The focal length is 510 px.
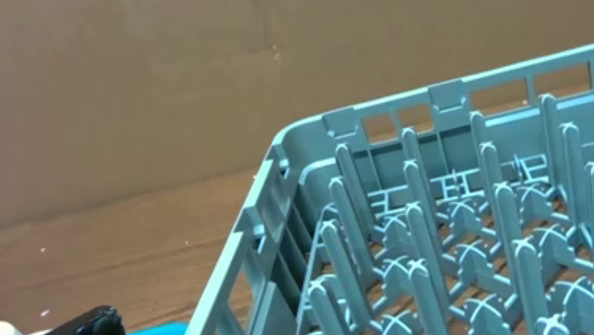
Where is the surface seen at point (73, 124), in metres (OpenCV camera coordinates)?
(-0.282, -0.057, 0.699)

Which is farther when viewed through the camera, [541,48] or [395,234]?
[541,48]

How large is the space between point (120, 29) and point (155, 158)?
0.560 ft

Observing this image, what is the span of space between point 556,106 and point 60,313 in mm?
495

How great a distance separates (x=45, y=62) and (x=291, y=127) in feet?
1.230

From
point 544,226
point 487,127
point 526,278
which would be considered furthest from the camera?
point 487,127

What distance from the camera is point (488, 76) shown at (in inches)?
15.93

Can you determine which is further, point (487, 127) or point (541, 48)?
point (541, 48)

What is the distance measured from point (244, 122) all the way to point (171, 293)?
0.242 meters

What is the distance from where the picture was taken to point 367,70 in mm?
593

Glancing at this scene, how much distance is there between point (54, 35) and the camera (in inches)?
25.34

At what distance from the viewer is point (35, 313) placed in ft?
1.790

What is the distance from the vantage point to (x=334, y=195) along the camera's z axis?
417 mm

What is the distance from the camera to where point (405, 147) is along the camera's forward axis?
1.412ft

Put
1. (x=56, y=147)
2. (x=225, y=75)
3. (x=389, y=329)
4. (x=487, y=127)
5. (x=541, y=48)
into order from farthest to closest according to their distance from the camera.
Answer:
(x=56, y=147) → (x=225, y=75) → (x=541, y=48) → (x=487, y=127) → (x=389, y=329)

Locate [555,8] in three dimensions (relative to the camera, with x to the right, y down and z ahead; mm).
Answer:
(282, -174, 520)

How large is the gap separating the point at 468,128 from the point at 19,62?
1.795 feet

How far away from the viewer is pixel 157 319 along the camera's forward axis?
1.512ft

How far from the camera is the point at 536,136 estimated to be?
41.7cm

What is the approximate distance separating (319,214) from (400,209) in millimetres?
73

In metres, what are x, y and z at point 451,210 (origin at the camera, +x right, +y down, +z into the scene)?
(0.134, 0.038, 0.432)

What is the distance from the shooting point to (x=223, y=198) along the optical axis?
24.97 inches
